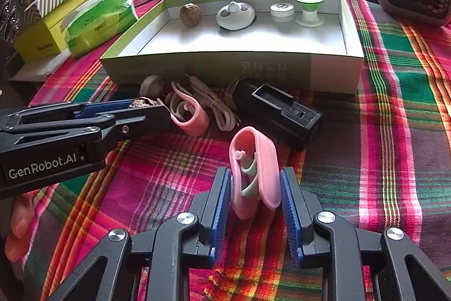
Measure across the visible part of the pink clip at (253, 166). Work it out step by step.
True span ≈ 4.4 cm
Endpoints: (251, 126), (257, 207)
Span in pixels = sqrt((257 - 251)^2 + (207 - 126)^2) = 81 px
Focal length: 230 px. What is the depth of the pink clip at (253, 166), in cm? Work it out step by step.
Depth = focal length * true span / span in pixels = 230 * 4.4 / 81 = 12.5 cm
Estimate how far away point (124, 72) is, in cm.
19.7
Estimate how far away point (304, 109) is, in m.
0.139
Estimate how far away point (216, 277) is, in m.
0.097
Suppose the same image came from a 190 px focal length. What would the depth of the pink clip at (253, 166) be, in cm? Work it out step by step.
Depth = focal length * true span / span in pixels = 190 * 4.4 / 81 = 10.3 cm
